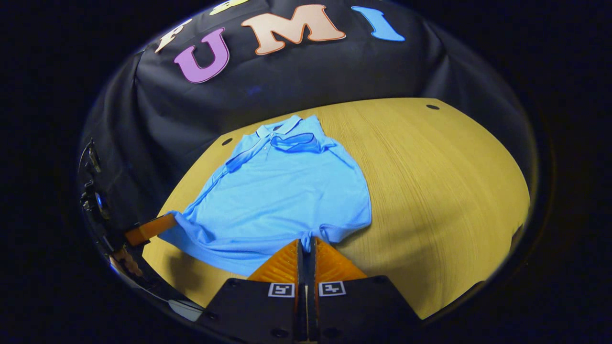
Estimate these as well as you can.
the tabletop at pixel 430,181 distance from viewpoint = 17.7 cm
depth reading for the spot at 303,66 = 43.2 cm
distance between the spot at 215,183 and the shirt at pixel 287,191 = 19.8 cm
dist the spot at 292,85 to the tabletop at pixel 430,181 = 57.0 cm
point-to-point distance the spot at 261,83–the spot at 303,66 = 18.1 cm
